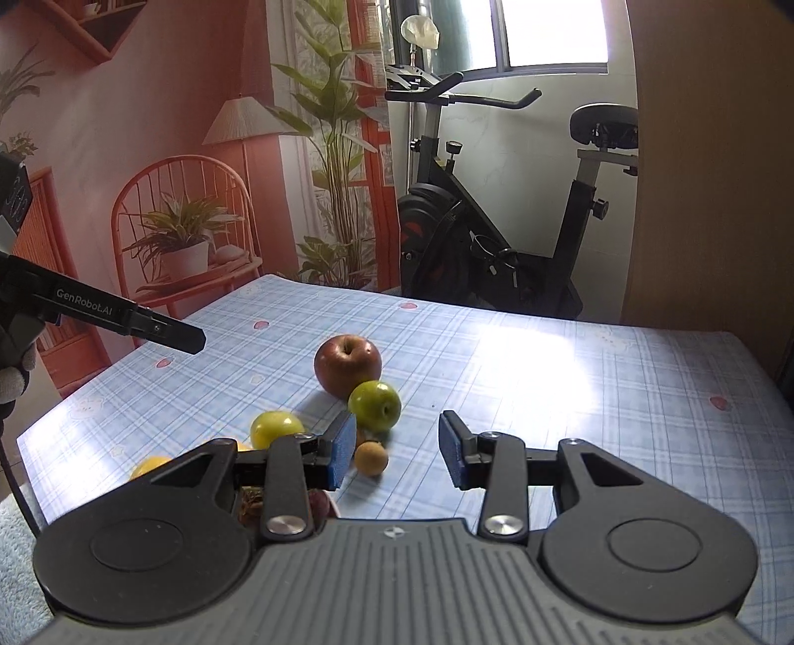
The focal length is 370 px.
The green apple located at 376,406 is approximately 4.5 cm in width.
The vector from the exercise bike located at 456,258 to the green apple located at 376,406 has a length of 102.3 cm.
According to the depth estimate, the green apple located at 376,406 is 30.5 cm from the camera.
